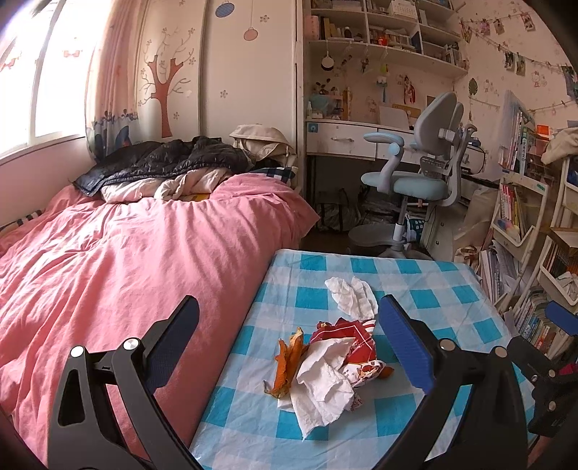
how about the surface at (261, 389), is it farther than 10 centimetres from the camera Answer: Yes.
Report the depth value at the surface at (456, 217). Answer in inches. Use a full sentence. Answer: Seen from the camera, the surface at (456, 217) lies at a depth of 36.3 inches.
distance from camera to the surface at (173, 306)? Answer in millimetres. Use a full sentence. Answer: Looking through the camera, the surface at (173, 306) is about 279 millimetres away.
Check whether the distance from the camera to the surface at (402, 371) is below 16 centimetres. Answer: No.
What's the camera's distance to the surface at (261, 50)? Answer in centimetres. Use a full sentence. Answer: The surface at (261, 50) has a depth from the camera of 97.6 centimetres.
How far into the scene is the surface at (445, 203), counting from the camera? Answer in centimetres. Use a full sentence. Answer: The surface at (445, 203) appears at a camera distance of 77.9 centimetres.
